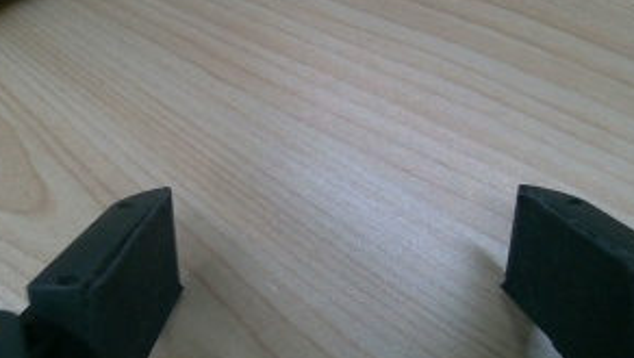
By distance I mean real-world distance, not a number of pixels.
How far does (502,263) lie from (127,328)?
0.082m

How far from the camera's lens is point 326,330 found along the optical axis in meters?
0.101

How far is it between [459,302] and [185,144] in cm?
7.8

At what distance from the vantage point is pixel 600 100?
134mm

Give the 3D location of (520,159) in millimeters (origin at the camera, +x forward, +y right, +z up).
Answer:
(124, 53, 5)

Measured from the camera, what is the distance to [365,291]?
10.6 centimetres

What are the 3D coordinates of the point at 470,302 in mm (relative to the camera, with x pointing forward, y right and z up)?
(105, 34, -27)

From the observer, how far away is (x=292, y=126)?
12.7 centimetres

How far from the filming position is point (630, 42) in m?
0.146

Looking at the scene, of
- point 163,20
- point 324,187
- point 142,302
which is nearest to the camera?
point 142,302

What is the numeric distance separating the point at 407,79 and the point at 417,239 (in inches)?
1.95

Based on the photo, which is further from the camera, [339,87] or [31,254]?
[339,87]

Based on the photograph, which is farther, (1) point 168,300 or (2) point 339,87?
(2) point 339,87

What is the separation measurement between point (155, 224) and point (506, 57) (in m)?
0.113

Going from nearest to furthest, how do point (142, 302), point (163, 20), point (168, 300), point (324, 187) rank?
point (142, 302)
point (168, 300)
point (324, 187)
point (163, 20)

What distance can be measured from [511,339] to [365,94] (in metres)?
0.072

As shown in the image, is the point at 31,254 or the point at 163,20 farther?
the point at 163,20

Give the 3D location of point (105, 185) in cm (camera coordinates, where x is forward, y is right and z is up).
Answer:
(11.7, -5.3, -0.2)

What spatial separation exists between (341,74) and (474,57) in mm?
40

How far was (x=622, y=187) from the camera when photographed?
121 mm

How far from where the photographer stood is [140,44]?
140 mm

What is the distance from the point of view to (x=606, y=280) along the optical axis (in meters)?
0.066

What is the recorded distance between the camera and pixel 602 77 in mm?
139
